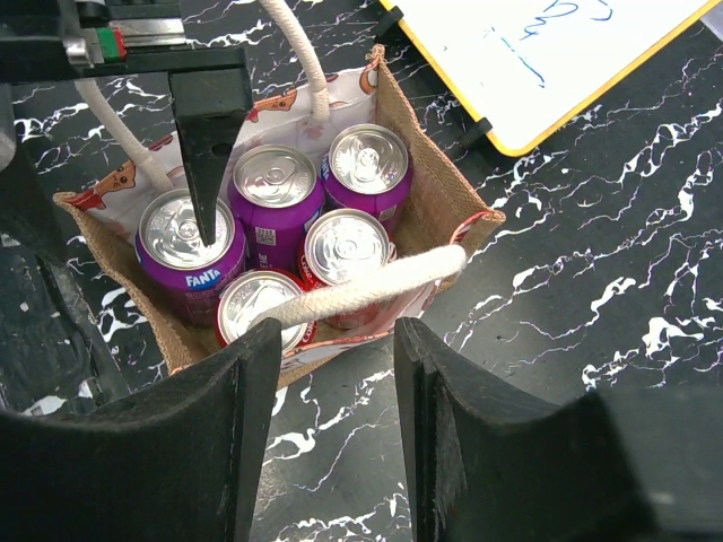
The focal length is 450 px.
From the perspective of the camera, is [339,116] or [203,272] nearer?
[203,272]

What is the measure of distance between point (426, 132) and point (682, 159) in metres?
0.26

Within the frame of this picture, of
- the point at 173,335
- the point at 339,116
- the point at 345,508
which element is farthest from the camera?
the point at 345,508

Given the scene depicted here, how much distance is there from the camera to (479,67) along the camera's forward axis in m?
0.41

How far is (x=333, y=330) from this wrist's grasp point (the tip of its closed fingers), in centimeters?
19.4

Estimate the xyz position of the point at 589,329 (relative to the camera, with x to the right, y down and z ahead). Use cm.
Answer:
(20.1, 4.8, 39.2)

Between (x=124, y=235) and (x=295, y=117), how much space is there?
13.4 centimetres

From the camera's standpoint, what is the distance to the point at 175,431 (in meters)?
0.06

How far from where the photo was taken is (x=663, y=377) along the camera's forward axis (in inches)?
15.08

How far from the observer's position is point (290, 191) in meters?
0.29

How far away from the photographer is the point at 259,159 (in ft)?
0.98

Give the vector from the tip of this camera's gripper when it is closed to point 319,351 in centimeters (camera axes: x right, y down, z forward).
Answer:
(-1.7, 2.9, 11.4)

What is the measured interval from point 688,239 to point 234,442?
0.48m

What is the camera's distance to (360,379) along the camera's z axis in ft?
1.22

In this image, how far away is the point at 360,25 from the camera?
1.549 ft

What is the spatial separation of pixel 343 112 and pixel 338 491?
285 mm

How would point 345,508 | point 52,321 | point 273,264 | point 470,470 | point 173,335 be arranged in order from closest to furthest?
point 470,470, point 173,335, point 273,264, point 345,508, point 52,321

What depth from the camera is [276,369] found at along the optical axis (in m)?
0.15

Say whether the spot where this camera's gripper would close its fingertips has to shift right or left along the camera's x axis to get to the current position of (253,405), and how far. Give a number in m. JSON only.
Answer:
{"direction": "left", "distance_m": 0.019}

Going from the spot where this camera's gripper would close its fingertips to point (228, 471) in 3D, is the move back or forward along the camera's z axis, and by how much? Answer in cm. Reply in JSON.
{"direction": "back", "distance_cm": 6.1}

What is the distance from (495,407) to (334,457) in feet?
1.02

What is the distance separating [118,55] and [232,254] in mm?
158

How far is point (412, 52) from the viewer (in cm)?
46.5

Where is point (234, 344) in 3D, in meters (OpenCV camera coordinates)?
(-0.033, 0.018, 0.113)

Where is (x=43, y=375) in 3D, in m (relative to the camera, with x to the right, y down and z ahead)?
(-0.266, 0.084, 0.366)

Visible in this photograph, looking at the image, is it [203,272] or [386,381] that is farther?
[386,381]
